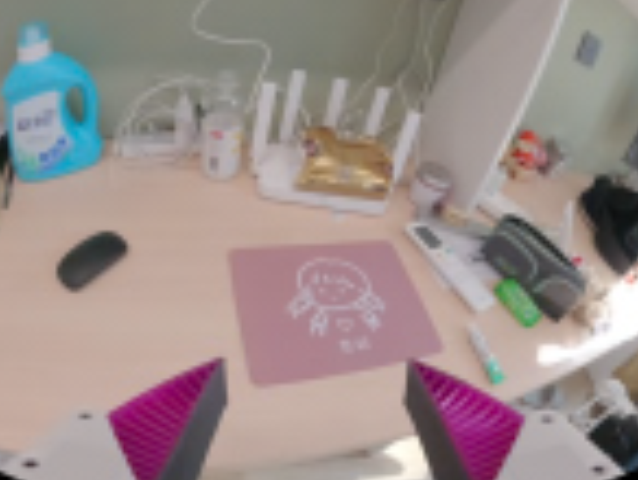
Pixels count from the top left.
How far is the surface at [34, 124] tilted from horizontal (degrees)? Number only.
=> 86
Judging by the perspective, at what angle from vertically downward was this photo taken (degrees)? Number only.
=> 47
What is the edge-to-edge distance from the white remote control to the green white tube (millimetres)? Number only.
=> 41
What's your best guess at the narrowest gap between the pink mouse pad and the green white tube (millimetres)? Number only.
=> 50
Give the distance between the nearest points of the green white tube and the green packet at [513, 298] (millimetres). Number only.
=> 94
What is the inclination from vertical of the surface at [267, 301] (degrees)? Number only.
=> 88
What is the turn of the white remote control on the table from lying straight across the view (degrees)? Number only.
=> 56
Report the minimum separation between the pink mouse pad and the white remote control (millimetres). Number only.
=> 39
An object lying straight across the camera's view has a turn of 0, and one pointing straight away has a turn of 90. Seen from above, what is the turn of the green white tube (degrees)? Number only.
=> 71
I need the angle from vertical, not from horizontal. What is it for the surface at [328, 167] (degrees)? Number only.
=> 43
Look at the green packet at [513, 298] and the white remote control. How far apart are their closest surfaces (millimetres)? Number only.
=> 15
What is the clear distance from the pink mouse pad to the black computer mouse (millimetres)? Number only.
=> 151
